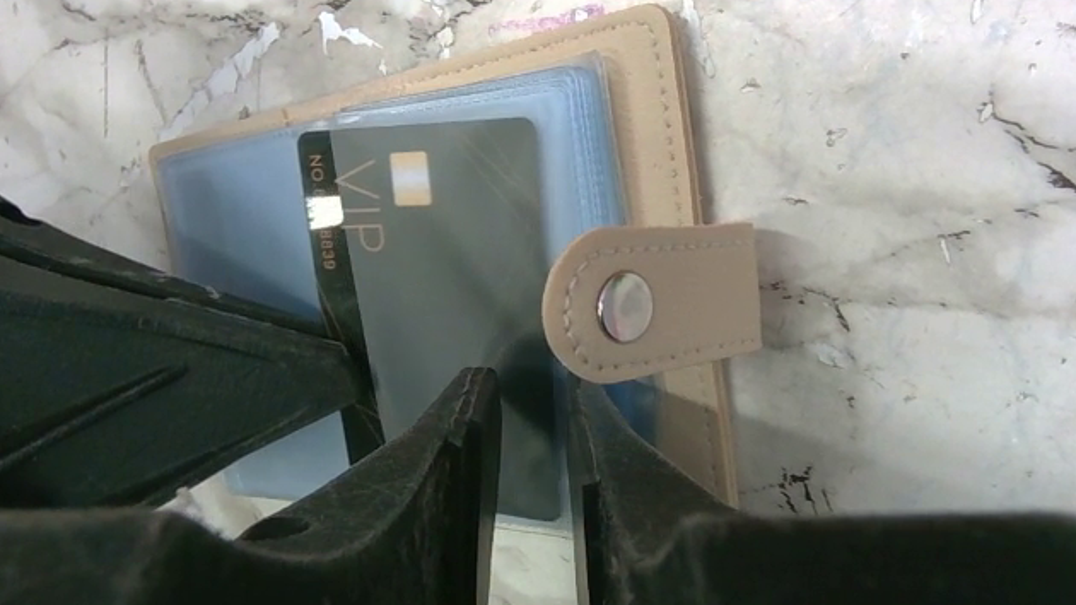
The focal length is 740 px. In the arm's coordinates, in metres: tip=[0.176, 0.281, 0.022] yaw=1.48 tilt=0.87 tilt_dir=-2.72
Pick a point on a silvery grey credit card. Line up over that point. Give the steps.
Silvery grey credit card: at (424, 193)
Spot straight below the gripper: (543, 382)
Gap right in the image ≈ -0.024 m
Gap up in the image ≈ 0.038 m
Image right, in the arm's axes = (cos(yaw), sin(yaw)) = (cos(1.48), sin(1.48)) = (0.091, 0.996)
Image up, in the arm's axes = (-sin(yaw), cos(yaw)) = (-0.996, 0.091)
Move = gap right · image right + gap up · image up = -0.024 · (0.091, 0.996) + 0.038 · (-0.996, 0.091) = (-0.040, -0.020) m
Target = tip + move = (0.176, 0.281) + (-0.040, -0.020) = (0.136, 0.261) m
Distance to move = √((-0.040)² + (-0.020)²) = 0.045 m
Lined up to begin with (within 0.02 m)? 0.045 ≥ 0.02, so no
